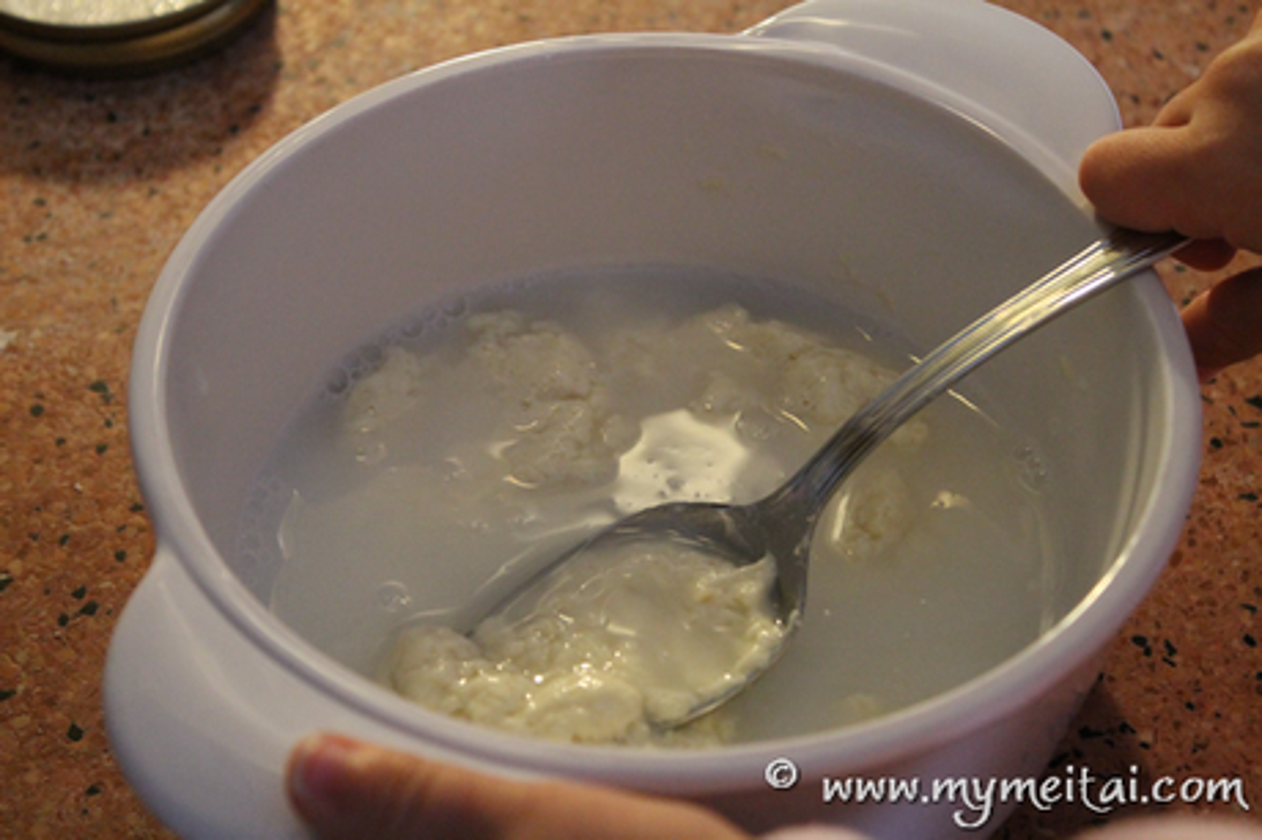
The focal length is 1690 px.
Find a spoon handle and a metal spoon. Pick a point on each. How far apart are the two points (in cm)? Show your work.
Spoon handle: at (978, 350), depth ≈ 31.6 cm
Metal spoon: at (851, 446), depth ≈ 32.7 cm
Difference in the image plane ≈ 2.9 cm
Depth difference = 32.7 - 31.6 = 1.1 cm
Straight-line distance = √(difference in the image plane² + depth difference²) = √(2.9² + 1.1²) = 3.1 cm
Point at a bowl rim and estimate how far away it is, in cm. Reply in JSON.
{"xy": [615, 759], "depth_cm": 23.7}
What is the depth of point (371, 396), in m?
0.36
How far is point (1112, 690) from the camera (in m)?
0.33
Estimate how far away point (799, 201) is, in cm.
37.5
